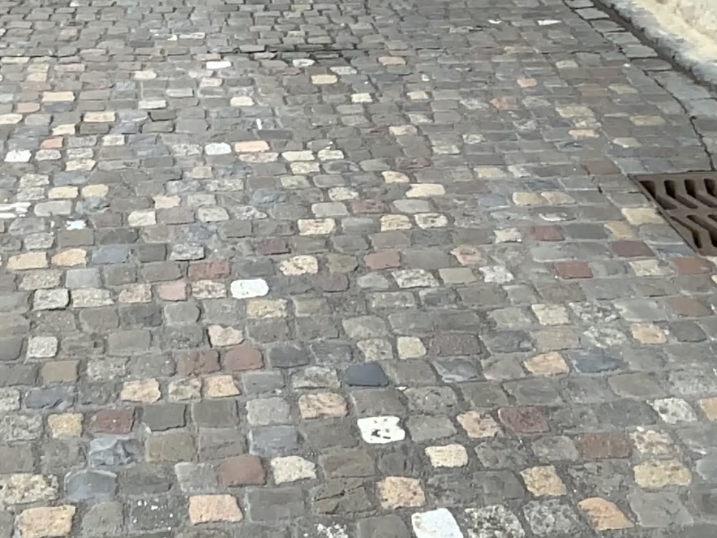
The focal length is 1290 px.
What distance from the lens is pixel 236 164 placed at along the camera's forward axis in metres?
3.71

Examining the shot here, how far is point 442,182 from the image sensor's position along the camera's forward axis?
3.64m

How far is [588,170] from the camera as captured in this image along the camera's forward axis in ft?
12.3

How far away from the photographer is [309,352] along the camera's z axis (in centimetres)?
281

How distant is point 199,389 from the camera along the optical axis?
266 cm

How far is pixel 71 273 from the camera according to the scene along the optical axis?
10.2 ft

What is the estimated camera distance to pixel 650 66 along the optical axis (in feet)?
15.2

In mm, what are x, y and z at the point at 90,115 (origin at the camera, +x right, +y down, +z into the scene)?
(-848, -483, 4019)

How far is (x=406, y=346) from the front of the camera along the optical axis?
2831 millimetres

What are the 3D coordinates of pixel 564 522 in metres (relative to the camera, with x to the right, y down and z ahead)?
(0.35, 0.43, 2.30)

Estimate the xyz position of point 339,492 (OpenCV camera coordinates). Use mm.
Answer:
(-37, 399, 2366)

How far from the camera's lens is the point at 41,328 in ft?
9.44
